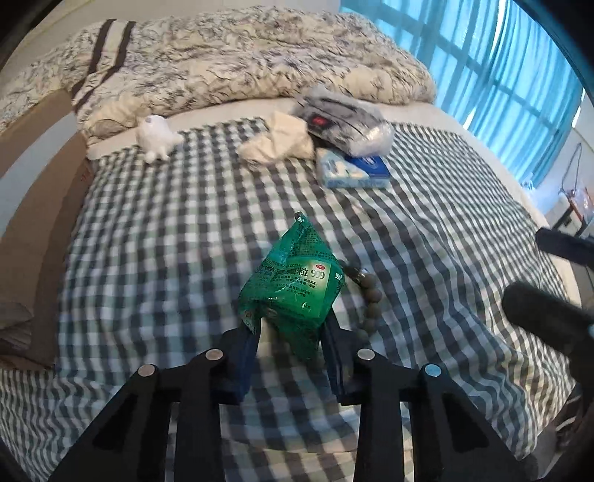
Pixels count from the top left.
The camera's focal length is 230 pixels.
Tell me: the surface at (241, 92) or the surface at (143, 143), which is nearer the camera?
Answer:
the surface at (143, 143)
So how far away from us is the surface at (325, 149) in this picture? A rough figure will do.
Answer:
approximately 232 mm
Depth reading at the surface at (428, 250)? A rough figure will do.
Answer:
approximately 175 mm
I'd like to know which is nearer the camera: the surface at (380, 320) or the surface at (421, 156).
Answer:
the surface at (380, 320)
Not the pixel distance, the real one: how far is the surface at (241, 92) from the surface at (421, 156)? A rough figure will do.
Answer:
approximately 328 mm
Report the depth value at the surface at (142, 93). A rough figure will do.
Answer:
approximately 270 mm
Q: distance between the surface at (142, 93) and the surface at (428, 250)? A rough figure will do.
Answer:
approximately 487 mm
